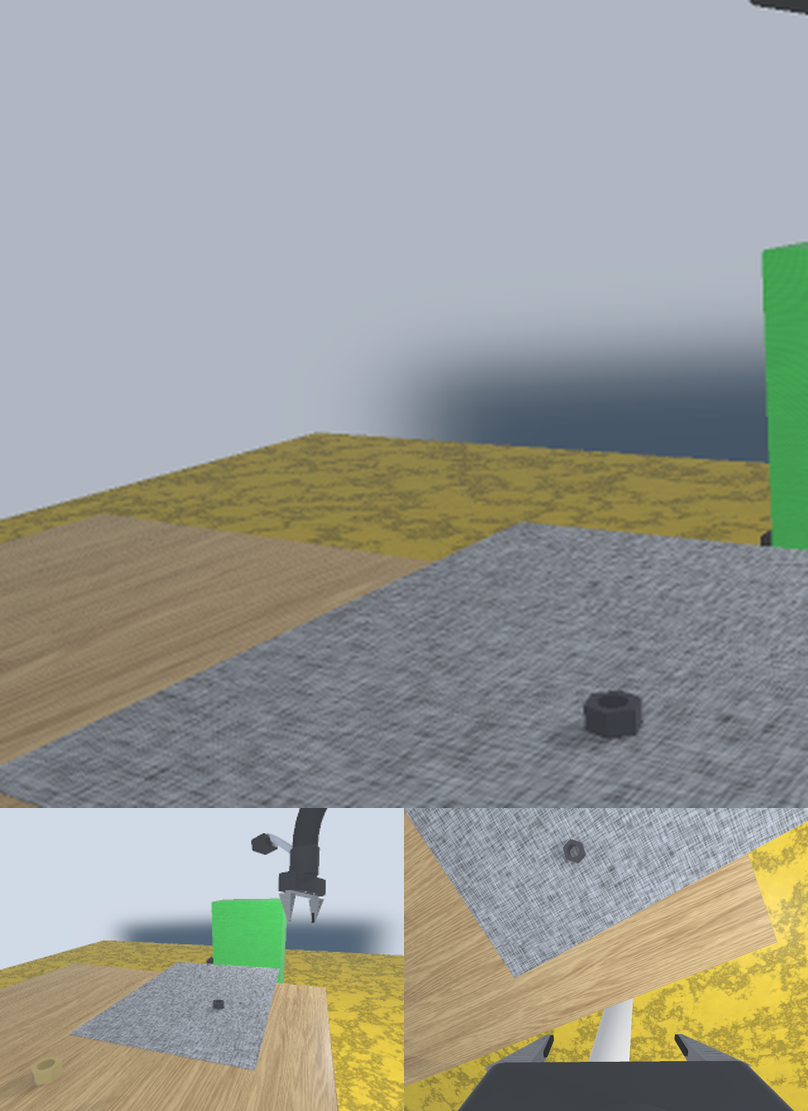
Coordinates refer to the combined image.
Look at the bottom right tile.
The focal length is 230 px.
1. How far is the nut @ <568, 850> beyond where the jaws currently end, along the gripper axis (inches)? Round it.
That'd be 7 inches.
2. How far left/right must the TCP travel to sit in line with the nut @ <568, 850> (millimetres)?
About 55 millimetres left.
